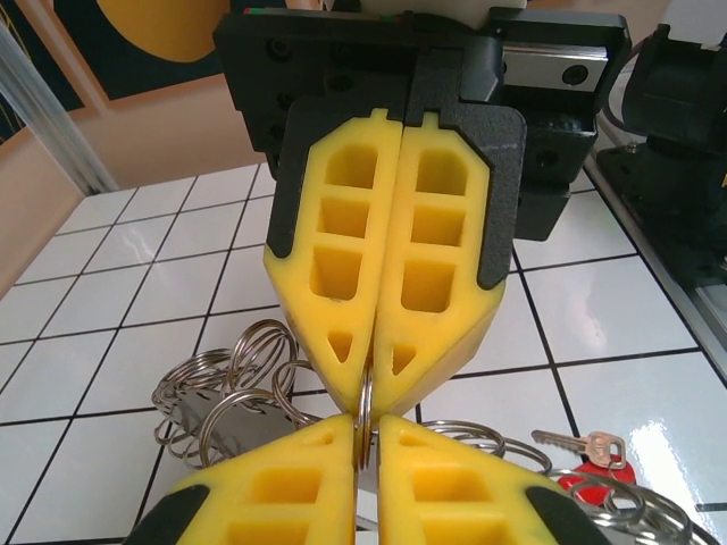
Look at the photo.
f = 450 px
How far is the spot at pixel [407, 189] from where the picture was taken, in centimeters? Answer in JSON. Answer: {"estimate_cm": 9.5}
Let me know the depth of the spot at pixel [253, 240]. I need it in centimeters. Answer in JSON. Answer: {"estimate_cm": 51.9}
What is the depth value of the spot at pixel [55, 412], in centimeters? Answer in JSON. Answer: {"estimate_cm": 39.6}
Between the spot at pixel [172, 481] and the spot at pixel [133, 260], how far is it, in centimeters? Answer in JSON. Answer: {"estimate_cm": 31.2}
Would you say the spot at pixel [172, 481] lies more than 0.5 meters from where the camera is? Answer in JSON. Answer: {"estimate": false}
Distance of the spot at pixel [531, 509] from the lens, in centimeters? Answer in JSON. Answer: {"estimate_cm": 5.9}
